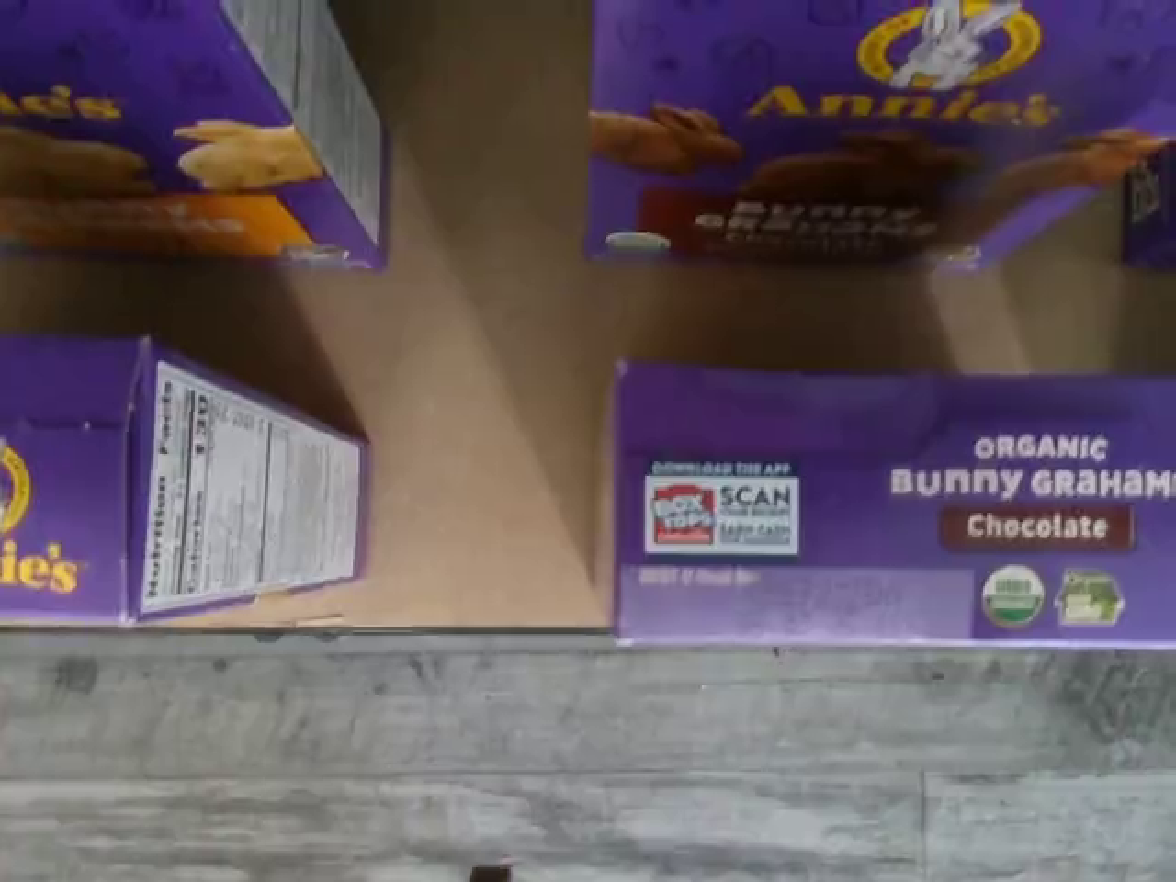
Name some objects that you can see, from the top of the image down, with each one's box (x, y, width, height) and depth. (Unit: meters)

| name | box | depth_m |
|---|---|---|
| purple cracker box | [588, 0, 588, 268] | 0.259 |
| purple cracker box | [0, 0, 388, 268] | 0.253 |
| purple cracker box | [0, 338, 368, 287] | 0.178 |
| purple cracker box | [614, 364, 562, 283] | 0.178 |

